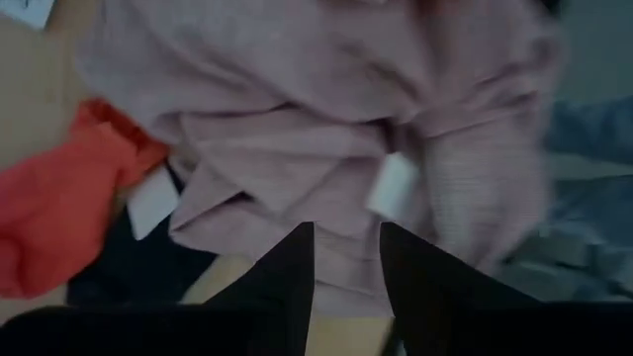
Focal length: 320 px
Query: If air were blown at the white tag @ (152, 201) from the photo's middle outward, which way would the white tag @ (152, 201) be pushed, right or left?
Result: left
Query: If the white tag @ (152, 201) is the target, which direction of camera turn would correct the aim, right or left?
Result: left
